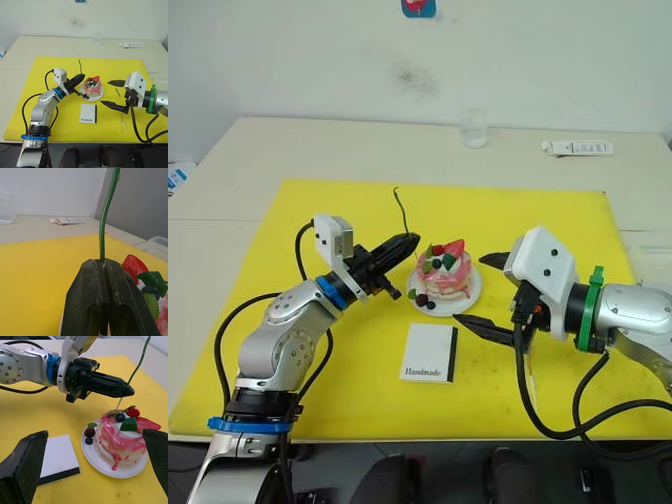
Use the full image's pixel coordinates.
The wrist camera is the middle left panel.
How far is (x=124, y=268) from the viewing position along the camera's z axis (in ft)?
0.440

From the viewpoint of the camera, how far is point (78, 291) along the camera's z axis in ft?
0.202

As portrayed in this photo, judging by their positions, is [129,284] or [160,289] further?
[160,289]

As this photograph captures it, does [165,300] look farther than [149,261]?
No

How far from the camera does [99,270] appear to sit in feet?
0.239

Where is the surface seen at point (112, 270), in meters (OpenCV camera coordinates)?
(0.015, 0.010, 0.071)

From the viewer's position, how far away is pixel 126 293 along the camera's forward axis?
5.9 centimetres

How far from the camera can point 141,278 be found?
124 millimetres

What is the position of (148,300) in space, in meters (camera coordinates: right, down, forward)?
(0.049, 0.037, 0.104)

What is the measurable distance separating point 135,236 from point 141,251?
242 millimetres

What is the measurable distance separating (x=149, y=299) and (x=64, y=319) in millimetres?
76

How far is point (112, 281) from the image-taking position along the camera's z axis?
0.065 meters

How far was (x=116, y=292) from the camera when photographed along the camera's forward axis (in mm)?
59

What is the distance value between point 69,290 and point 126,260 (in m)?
0.095

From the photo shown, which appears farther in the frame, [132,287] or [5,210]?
[5,210]

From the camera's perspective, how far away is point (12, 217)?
0.480m

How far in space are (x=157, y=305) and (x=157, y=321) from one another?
0.014m
